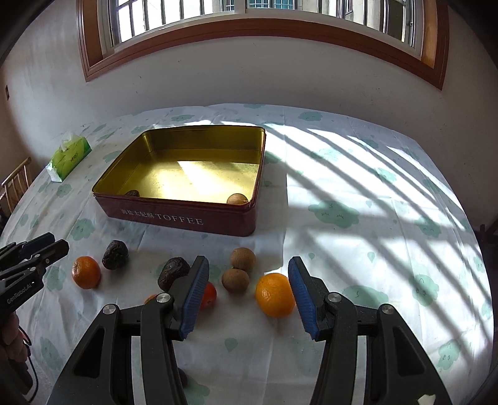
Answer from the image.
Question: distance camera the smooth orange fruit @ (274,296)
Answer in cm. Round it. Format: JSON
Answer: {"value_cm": 14}

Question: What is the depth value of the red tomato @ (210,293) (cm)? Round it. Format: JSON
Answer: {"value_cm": 15}

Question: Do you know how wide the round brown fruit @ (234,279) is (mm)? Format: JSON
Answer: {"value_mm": 25}

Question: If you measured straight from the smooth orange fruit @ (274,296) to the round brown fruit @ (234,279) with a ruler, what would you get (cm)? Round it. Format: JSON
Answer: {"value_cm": 4}

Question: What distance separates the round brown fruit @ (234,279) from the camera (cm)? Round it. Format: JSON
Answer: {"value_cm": 17}

